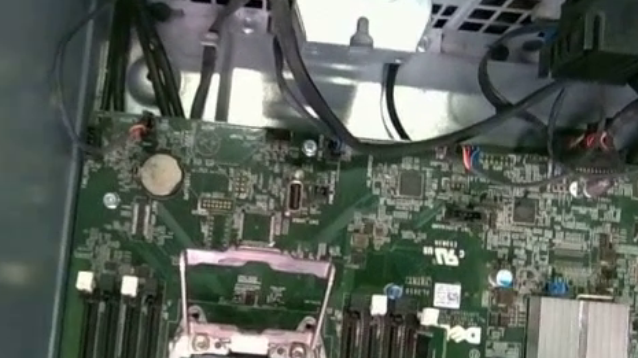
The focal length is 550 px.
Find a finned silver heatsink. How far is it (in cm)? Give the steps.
Location: (578, 342)
Endpoints: (528, 339), (629, 346)
Apparent span = sqrt((629 - 528)^2 + (346 - 339)^2) = 101 px
True span ≈ 4.7 cm
Distance = focal length * true span / apparent span = 550 * 4.7 / 101 = 25.6 cm
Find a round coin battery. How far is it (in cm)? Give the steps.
Location: (161, 172)
Endpoints: (145, 192), (177, 160)
Apparent span = sqrt((177 - 145)^2 + (192 - 160)^2) = 45 px
True span ≈ 2.2 cm
Distance = focal length * true span / apparent span = 550 * 2.2 / 45 = 26.9 cm
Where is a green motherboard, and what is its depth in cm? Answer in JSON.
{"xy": [427, 225], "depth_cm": 26.9}
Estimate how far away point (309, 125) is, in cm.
28.4
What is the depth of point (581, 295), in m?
0.266
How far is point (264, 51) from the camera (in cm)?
28.8
